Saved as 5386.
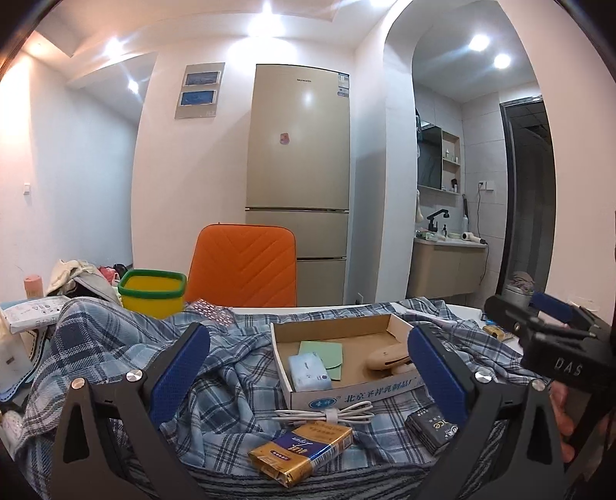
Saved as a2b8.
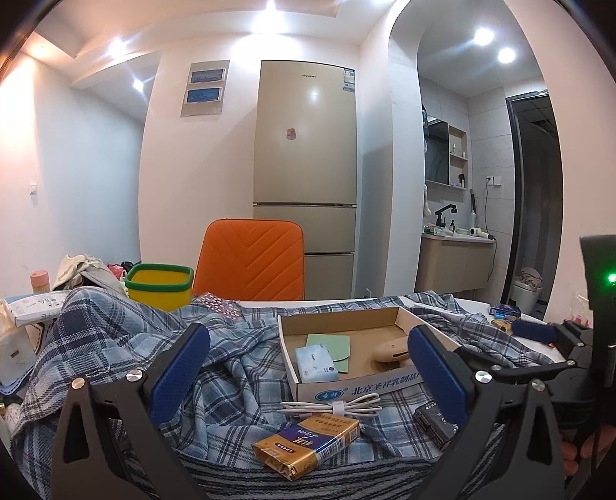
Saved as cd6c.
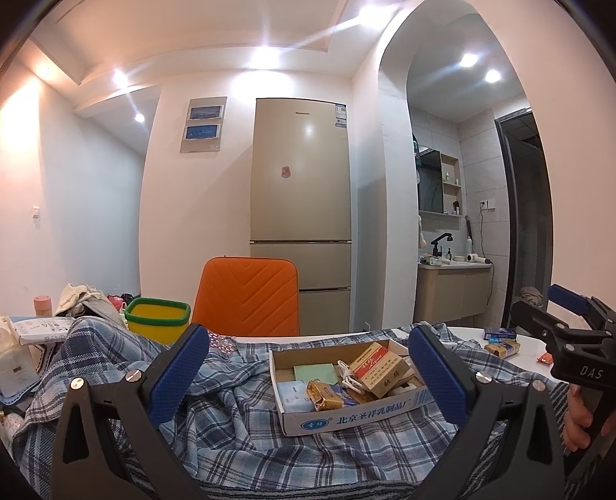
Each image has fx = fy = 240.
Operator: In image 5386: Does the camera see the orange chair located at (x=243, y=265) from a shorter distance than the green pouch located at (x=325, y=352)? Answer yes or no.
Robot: no
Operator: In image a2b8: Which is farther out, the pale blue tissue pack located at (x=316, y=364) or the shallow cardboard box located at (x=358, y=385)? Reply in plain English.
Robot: Between the pale blue tissue pack located at (x=316, y=364) and the shallow cardboard box located at (x=358, y=385), the one lying at greater depth is the pale blue tissue pack.
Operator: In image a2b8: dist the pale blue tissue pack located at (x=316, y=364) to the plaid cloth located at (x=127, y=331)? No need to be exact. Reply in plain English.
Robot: The direct distance between the pale blue tissue pack located at (x=316, y=364) and the plaid cloth located at (x=127, y=331) works out to 0.21 meters.
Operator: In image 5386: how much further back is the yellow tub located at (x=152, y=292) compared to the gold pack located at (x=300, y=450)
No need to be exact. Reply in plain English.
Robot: Subtracting the depth of the gold pack located at (x=300, y=450) from that of the yellow tub located at (x=152, y=292) gives 0.19 meters.
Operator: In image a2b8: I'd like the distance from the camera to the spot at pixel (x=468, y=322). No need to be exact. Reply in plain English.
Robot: Seen from the camera, the spot at pixel (x=468, y=322) lies at a depth of 0.36 meters.
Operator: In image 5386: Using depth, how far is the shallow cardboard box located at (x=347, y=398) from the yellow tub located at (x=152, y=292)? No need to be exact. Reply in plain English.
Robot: As the crow flies, the shallow cardboard box located at (x=347, y=398) to the yellow tub located at (x=152, y=292) is 0.35 meters.
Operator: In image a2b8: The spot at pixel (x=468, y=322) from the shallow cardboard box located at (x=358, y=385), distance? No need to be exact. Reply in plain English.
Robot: The straight-line distance between the spot at pixel (x=468, y=322) and the shallow cardboard box located at (x=358, y=385) is 0.29 meters.
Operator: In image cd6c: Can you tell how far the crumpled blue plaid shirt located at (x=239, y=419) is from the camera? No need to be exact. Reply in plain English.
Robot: The z-distance from the camera to the crumpled blue plaid shirt located at (x=239, y=419) is 0.23 meters.
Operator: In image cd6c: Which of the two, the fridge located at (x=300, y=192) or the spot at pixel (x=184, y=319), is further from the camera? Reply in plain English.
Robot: When the fridge located at (x=300, y=192) and the spot at pixel (x=184, y=319) are compared by camera distance, the farther is the fridge located at (x=300, y=192).
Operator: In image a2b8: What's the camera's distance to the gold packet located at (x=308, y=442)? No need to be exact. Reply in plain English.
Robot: The depth of the gold packet located at (x=308, y=442) is 0.15 meters.
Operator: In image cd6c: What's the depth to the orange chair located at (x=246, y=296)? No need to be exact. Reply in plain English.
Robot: Seen from the camera, the orange chair located at (x=246, y=296) lies at a depth of 0.74 meters.
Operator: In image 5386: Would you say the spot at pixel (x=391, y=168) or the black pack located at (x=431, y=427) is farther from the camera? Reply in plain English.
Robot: Between the spot at pixel (x=391, y=168) and the black pack located at (x=431, y=427), the more distant from the lens is the spot at pixel (x=391, y=168).
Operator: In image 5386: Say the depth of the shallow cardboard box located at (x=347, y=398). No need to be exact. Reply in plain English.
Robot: The shallow cardboard box located at (x=347, y=398) appears at a camera distance of 0.23 meters.
